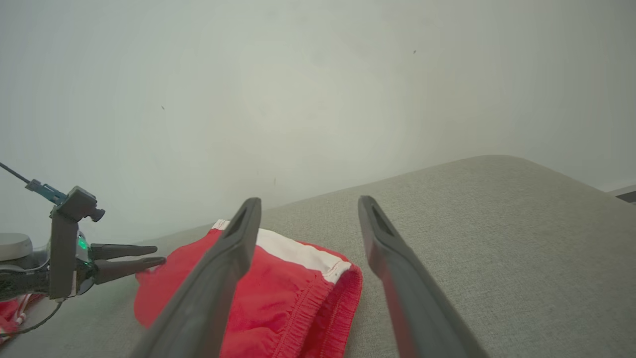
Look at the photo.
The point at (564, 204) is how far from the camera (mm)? 281 mm
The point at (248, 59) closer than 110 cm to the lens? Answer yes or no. yes
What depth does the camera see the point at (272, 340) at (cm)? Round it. 18 cm
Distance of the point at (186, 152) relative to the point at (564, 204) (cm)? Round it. 71 cm
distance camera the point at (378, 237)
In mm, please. 86 mm
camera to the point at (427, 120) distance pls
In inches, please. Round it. 22 in
